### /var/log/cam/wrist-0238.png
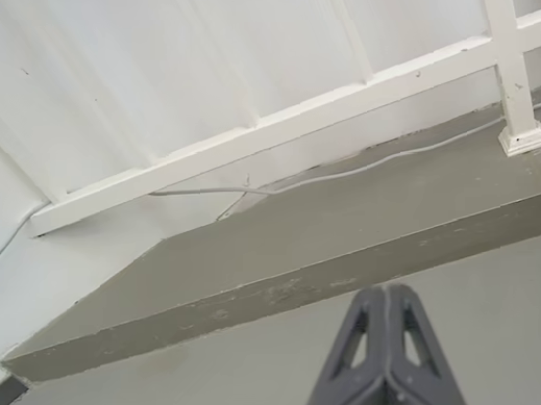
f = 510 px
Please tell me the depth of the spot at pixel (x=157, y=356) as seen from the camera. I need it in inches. It's about 36 inches away.
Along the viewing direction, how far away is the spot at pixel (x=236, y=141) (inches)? About 33 inches.
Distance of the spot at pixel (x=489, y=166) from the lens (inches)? Maybe 31 inches.
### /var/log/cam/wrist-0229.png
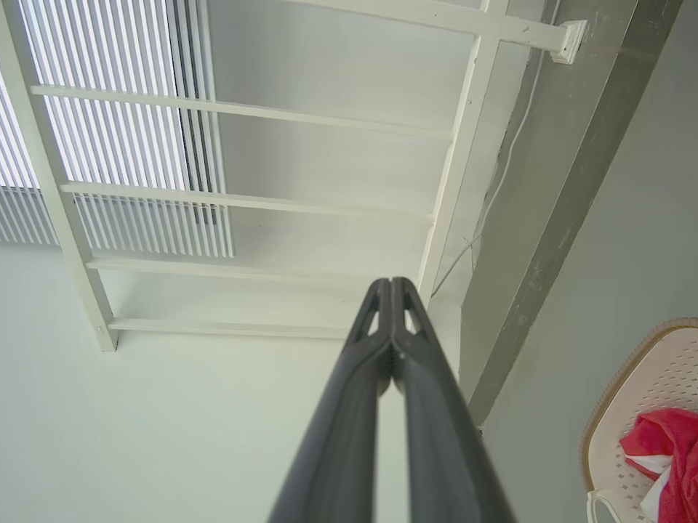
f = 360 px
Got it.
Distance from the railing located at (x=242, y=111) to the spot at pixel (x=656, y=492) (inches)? Looks like 34 inches.
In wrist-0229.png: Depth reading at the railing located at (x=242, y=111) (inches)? Depth: 27 inches.
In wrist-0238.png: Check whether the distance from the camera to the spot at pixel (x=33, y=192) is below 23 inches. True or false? false
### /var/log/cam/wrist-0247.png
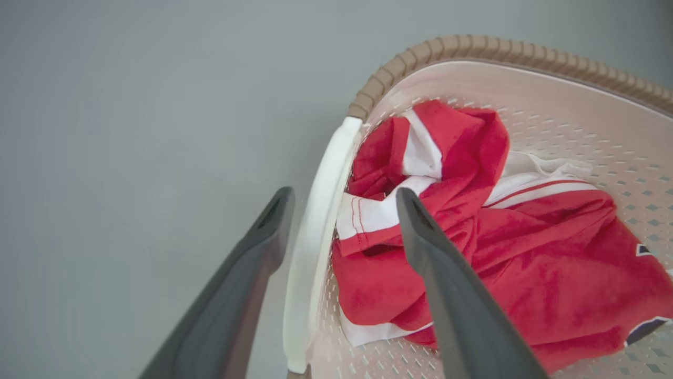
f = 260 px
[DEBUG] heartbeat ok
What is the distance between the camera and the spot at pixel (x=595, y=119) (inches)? I'd estimate 6 inches.
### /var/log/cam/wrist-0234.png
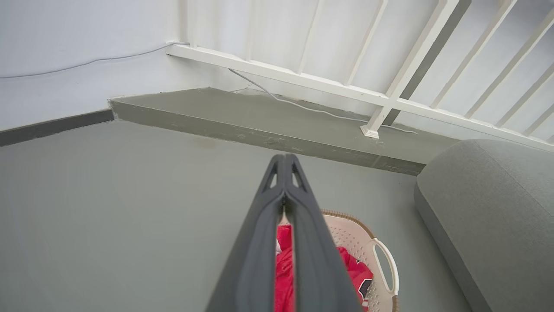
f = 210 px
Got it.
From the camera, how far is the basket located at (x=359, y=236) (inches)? It's roughly 19 inches from the lens.
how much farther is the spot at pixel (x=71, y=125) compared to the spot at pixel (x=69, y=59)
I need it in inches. The gap is 4 inches.
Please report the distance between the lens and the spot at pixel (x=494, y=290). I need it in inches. Close to 17 inches.
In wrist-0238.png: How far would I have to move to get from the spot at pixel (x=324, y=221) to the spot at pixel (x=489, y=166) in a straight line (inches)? I get 11 inches.
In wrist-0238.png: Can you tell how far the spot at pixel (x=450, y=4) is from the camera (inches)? Looks like 36 inches.
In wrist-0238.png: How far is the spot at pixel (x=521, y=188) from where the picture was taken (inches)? I'd estimate 27 inches.
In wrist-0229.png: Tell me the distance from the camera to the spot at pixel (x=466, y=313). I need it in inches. The depth is 42 inches.
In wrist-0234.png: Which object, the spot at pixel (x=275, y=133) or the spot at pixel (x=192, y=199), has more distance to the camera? The spot at pixel (x=275, y=133) is farther.
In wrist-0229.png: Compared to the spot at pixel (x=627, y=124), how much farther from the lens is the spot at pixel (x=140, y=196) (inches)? The spot at pixel (x=140, y=196) is 10 inches farther back.
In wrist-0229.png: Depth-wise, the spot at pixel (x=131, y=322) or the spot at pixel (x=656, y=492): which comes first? The spot at pixel (x=656, y=492).
